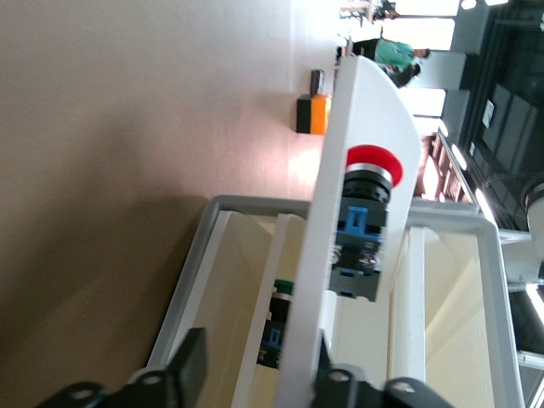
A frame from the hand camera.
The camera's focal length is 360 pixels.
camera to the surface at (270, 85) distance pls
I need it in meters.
Around 0.592 m.
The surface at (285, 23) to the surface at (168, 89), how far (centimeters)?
Around 43.3 cm.
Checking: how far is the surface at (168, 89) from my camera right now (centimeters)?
Maybe 30.3 cm.
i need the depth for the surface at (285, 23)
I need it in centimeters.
Around 65.2 cm.
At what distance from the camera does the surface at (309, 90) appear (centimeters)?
Looks like 96.4 cm.
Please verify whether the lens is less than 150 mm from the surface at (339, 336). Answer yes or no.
No.
